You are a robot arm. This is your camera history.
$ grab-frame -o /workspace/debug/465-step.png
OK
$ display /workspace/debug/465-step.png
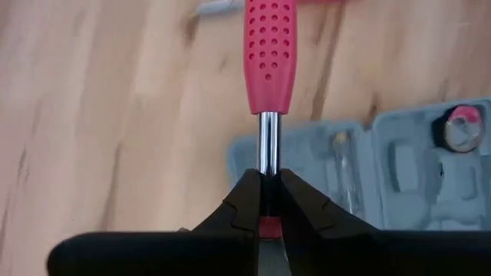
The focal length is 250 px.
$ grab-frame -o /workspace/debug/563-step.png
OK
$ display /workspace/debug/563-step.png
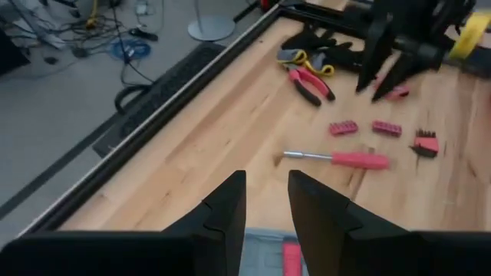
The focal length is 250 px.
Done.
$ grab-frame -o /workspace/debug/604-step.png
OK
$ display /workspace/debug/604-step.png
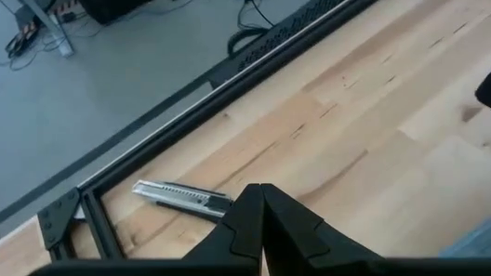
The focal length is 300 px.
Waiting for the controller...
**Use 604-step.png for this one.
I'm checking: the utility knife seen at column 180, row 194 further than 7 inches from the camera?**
yes

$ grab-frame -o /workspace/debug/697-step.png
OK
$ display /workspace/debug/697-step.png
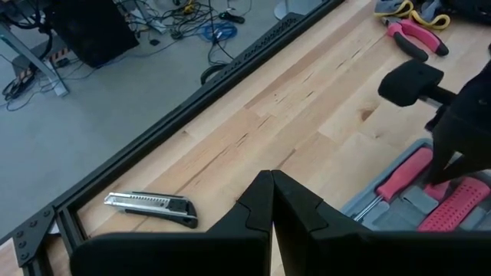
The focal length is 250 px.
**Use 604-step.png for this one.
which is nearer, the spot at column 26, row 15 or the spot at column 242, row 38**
the spot at column 242, row 38

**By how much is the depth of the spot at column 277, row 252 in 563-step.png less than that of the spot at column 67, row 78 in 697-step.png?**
75.6 inches

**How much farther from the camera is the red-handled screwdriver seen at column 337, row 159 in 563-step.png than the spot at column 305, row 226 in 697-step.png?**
13.9 inches

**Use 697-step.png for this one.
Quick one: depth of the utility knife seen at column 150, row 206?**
13.7 inches

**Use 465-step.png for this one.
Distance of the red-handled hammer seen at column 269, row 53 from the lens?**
3.9 inches

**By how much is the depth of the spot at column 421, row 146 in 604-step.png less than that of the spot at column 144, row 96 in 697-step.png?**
59.7 inches

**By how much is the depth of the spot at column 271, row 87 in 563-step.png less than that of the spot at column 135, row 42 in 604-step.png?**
60.9 inches

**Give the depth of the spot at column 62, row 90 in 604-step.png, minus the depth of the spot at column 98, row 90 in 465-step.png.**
69.0 inches

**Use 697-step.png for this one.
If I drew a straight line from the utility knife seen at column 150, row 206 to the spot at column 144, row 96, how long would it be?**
66.9 inches

